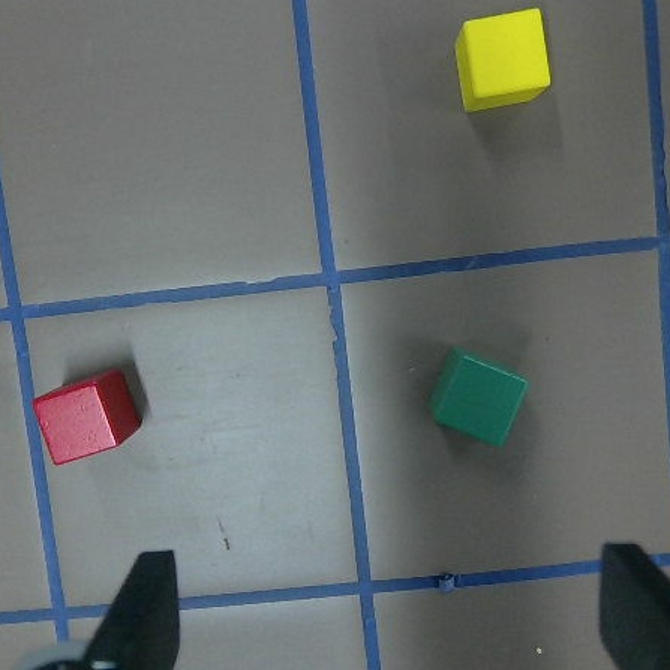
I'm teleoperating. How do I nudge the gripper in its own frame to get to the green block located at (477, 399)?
8.4 cm right, 3.4 cm down and 30.1 cm forward
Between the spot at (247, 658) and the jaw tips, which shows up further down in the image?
The spot at (247, 658)
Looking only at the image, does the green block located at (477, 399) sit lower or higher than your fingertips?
Higher
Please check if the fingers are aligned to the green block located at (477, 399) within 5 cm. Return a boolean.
False
